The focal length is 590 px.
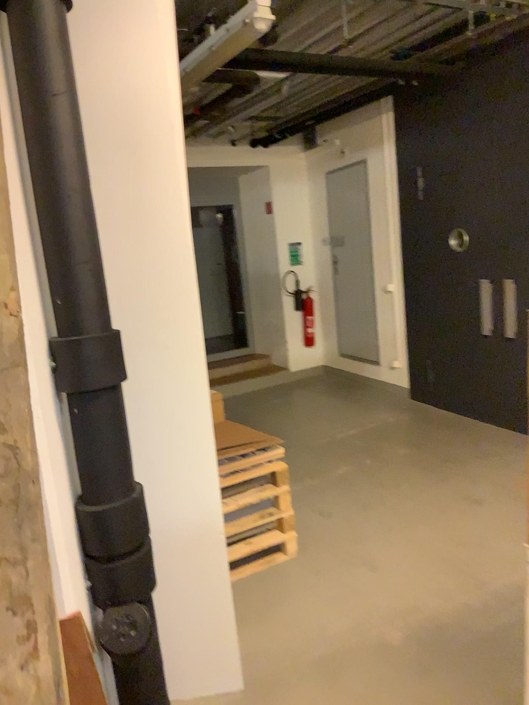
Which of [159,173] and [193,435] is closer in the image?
[159,173]

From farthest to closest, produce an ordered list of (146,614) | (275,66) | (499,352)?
(499,352) > (275,66) > (146,614)

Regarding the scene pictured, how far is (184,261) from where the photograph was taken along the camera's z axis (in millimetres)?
1929

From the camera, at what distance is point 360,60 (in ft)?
13.1

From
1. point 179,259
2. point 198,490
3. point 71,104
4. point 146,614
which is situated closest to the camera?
point 71,104

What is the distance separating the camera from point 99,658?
5.81ft

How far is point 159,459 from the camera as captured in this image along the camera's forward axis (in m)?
2.00

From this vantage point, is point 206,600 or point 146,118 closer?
point 146,118

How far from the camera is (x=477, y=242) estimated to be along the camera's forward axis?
4672mm

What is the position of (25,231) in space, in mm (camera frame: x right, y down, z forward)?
(-576, -274, 1413)

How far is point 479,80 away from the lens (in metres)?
4.41

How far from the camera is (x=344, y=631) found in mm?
2447

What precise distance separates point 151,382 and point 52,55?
992 mm

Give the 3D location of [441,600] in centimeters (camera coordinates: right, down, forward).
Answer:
(78, 113, 258)

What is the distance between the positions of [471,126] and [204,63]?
235cm

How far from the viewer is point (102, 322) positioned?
162 cm

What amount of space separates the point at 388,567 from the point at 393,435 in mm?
2007

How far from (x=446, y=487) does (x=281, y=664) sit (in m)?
1.83

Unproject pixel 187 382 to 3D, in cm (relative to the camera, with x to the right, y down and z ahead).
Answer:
(-25, 13, 196)

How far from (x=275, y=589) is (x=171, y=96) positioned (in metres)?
2.20

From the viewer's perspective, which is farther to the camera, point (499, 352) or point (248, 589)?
point (499, 352)

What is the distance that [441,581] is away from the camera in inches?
107

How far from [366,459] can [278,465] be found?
58.0 inches
